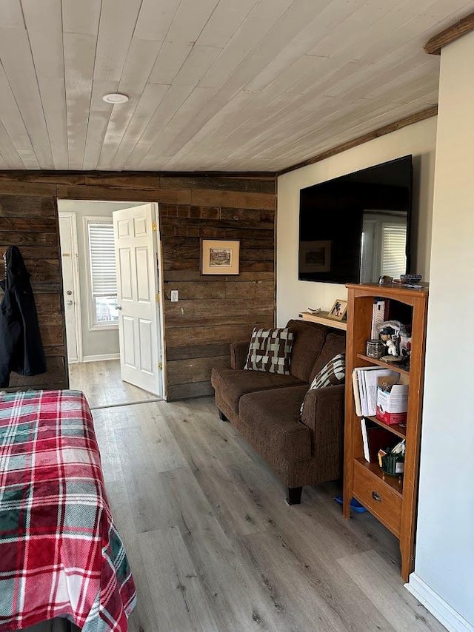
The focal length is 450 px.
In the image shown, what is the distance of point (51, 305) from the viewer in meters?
4.16

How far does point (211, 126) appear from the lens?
110 inches

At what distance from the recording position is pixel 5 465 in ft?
5.48

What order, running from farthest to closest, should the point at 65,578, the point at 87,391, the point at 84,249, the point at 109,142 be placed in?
1. the point at 84,249
2. the point at 87,391
3. the point at 109,142
4. the point at 65,578

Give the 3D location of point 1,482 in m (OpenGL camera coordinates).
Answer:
(-0.82, -0.58, -1.56)

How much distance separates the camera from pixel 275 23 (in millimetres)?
1537

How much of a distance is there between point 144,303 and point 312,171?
7.17ft

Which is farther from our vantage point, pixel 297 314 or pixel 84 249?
pixel 84 249

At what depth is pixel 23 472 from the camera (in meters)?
1.63

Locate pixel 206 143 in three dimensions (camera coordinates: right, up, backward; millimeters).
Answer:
(-222, 1251, -3229)

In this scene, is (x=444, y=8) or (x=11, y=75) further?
(x=11, y=75)

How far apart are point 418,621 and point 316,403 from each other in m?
1.13

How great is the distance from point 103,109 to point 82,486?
189 centimetres

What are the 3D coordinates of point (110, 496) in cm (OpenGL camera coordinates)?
(-82, -117, -289)

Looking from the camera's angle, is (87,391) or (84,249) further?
(84,249)

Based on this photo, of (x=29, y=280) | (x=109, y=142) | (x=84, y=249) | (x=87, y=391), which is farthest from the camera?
(x=84, y=249)

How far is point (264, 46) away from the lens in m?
1.71

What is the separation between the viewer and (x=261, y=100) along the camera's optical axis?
233cm

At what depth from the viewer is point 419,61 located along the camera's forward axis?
1900mm

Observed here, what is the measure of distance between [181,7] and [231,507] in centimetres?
255

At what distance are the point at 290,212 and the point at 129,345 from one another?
239 cm

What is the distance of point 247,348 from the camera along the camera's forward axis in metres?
4.27

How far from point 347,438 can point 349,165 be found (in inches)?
82.1
